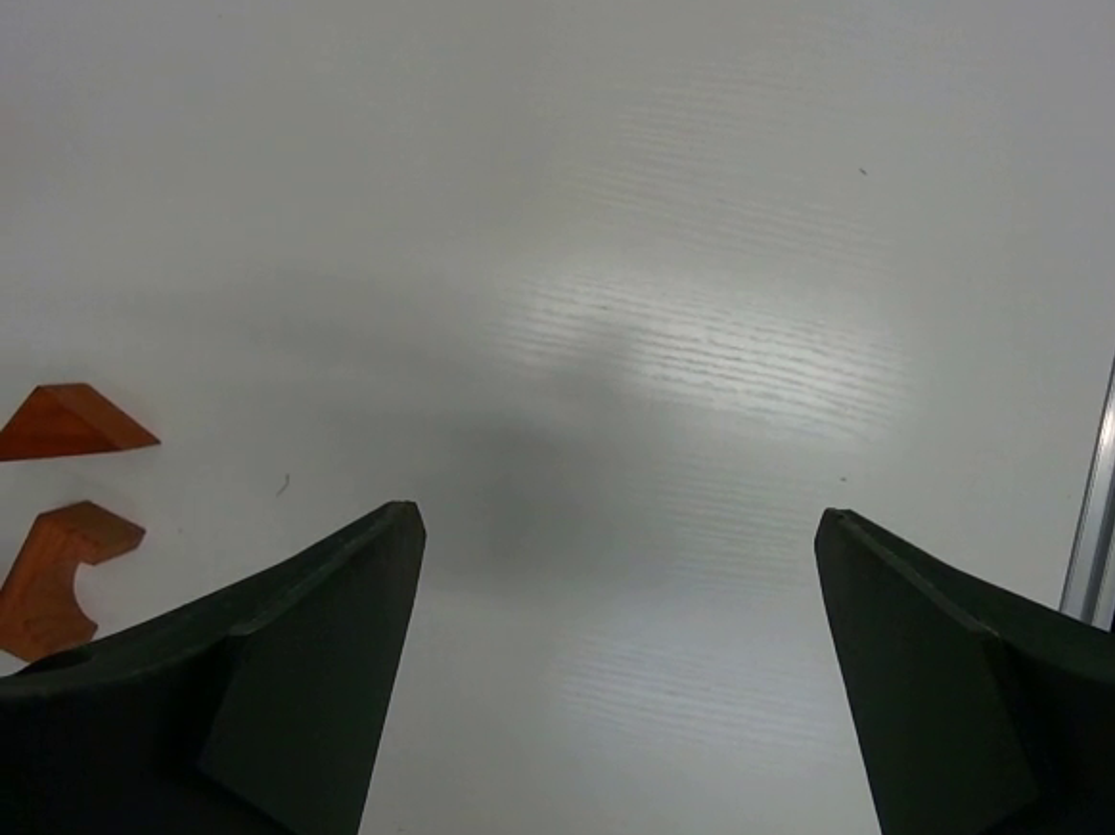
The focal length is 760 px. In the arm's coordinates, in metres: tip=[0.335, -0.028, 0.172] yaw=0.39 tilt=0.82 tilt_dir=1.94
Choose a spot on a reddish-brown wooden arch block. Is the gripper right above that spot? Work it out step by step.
Reddish-brown wooden arch block: pixel (45, 621)
Going straight down, the gripper lands at: (606, 452)
Offset right in the picture ≈ -0.236 m
Offset up in the picture ≈ -0.069 m
Picture right, in the arm's axes = (cos(yaw), sin(yaw)) = (cos(0.39), sin(0.39)) = (0.925, 0.380)
Picture up, in the arm's axes = (-sin(yaw), cos(yaw)) = (-0.380, 0.925)
Move = offset right × picture right + offset up × picture up = -0.236 × (0.925, 0.380) + (-0.069) × (-0.380, 0.925) = (-0.192, -0.154) m
Target = tip + move = (0.335, -0.028) + (-0.192, -0.154) = (0.143, -0.182) m
Length of the move = √((-0.192)² + (-0.154)²) = 0.246 m
Lined up (within 0.02 m)? 0.246 ≥ 0.02, so no
